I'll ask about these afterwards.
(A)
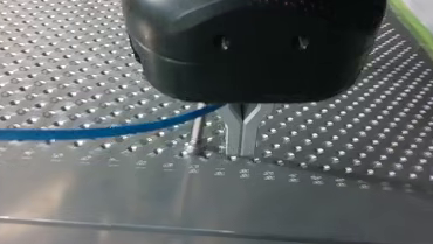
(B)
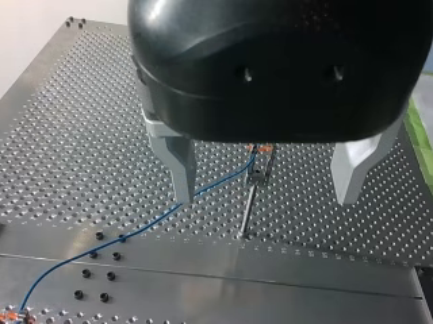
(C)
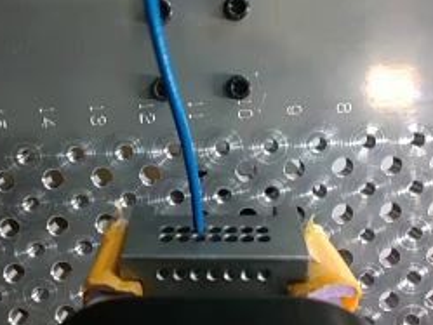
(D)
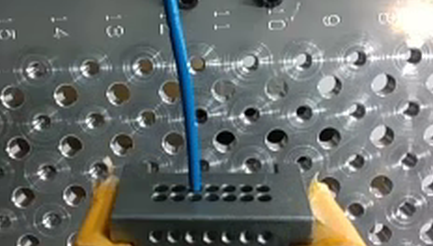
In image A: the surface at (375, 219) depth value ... 0.27 m
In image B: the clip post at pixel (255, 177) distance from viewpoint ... 0.51 m
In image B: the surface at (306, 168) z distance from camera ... 0.72 m
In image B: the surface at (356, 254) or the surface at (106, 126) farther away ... The surface at (106, 126)
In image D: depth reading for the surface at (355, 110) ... 0.22 m
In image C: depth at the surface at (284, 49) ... 0.21 m
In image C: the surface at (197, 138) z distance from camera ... 0.21 m
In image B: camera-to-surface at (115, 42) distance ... 1.00 m
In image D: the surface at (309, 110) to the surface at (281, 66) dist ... 0.02 m
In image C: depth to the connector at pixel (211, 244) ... 0.11 m
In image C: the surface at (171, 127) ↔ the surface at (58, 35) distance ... 0.06 m
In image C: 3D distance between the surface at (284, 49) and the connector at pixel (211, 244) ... 0.12 m
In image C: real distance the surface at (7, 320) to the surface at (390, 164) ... 0.18 m
